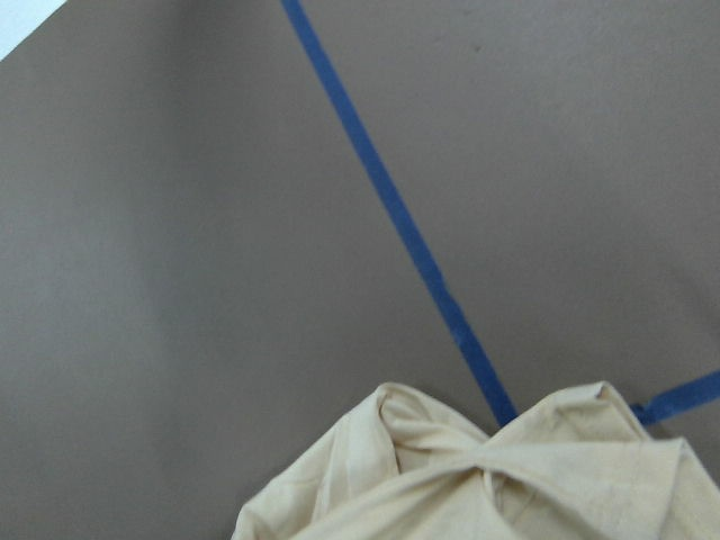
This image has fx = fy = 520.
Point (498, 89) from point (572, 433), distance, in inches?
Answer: roughly 6.4 in
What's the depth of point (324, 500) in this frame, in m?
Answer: roughly 0.255 m
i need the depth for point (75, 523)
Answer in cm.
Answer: roughly 32.0 cm
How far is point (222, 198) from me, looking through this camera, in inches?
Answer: roughly 12.1 in
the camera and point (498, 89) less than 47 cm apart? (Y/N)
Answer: Y
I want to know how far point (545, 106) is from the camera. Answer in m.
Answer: roughly 0.245 m
